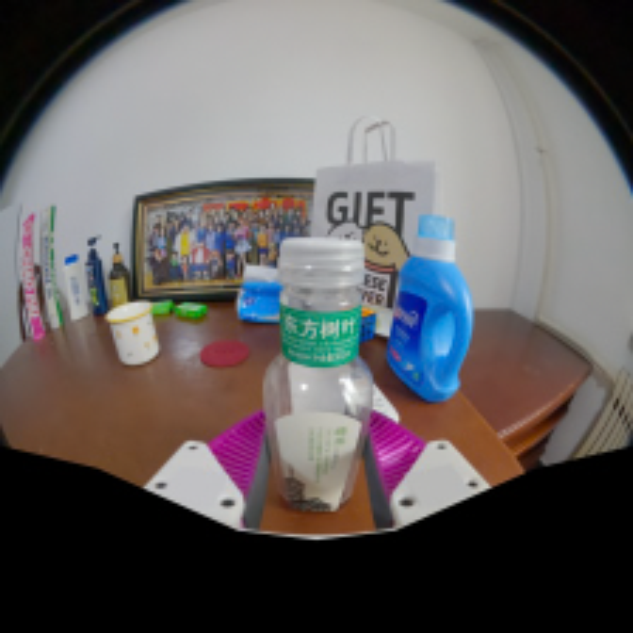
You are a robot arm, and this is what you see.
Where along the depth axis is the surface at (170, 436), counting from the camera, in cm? Around 21.6 centimeters.
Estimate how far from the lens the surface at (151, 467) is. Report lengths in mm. Roughly 168 millimeters.
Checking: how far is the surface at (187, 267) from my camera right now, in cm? It's 62.8 centimeters away.
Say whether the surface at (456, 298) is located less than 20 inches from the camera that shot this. Yes
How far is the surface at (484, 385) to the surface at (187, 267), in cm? The distance is about 81.2 centimeters.
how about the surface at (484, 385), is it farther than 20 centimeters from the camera Yes
